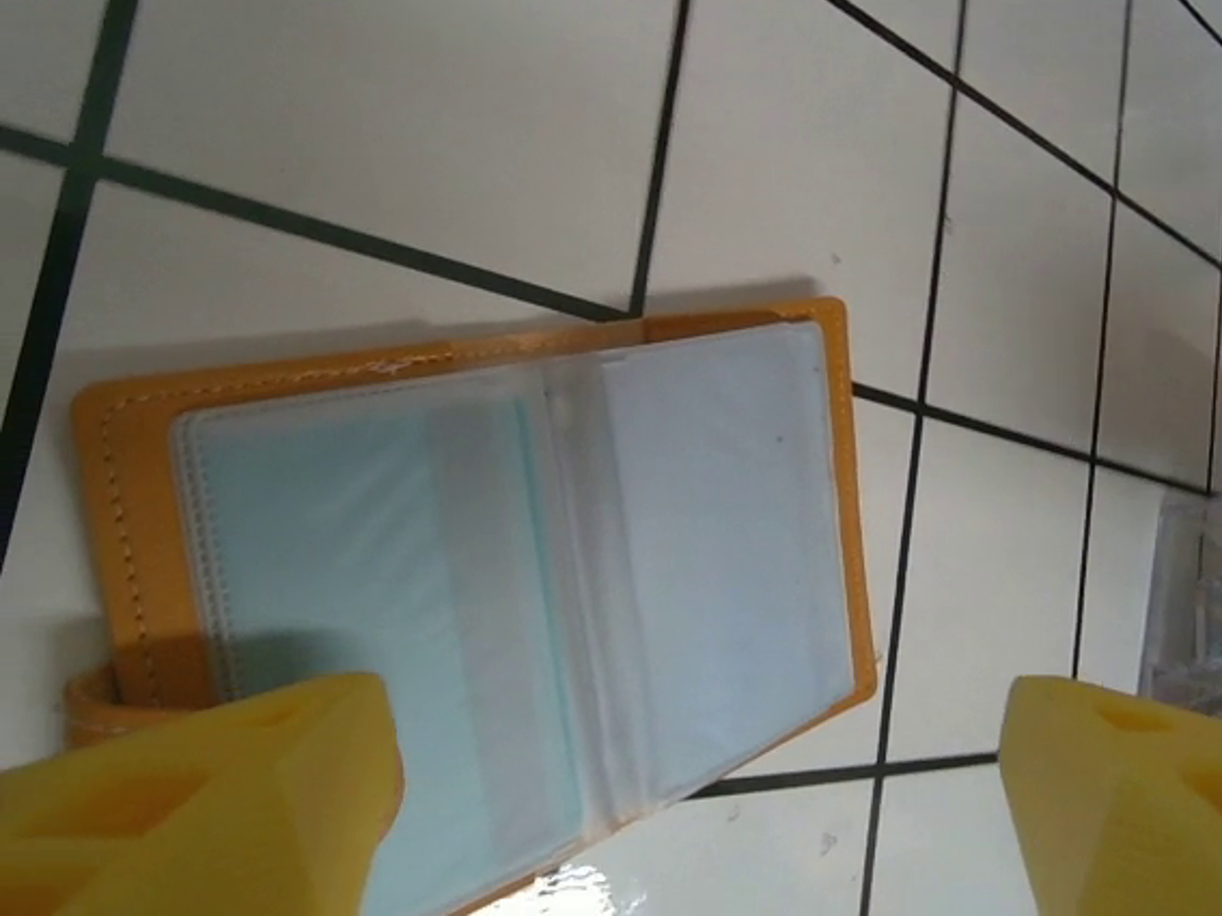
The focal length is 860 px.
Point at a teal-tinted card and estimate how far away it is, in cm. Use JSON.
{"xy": [356, 591], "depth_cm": 14.1}
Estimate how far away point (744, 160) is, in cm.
20.3
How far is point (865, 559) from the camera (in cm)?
22.2
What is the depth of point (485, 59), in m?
0.16
